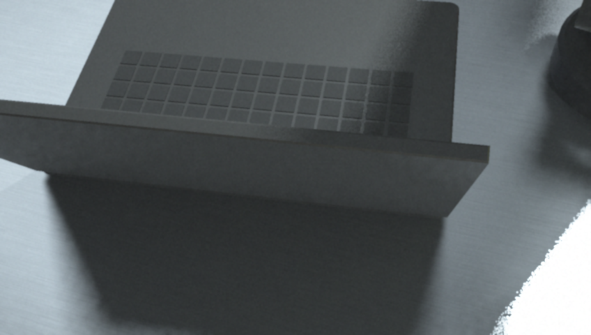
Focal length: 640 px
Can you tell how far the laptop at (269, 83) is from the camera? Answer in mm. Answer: 557
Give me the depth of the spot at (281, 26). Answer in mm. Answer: 596
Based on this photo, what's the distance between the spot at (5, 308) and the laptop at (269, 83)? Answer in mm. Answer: 273
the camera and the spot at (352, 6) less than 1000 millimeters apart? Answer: Yes
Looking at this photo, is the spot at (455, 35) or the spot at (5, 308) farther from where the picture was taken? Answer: spot at (455, 35)
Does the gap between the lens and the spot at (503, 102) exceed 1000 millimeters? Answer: No
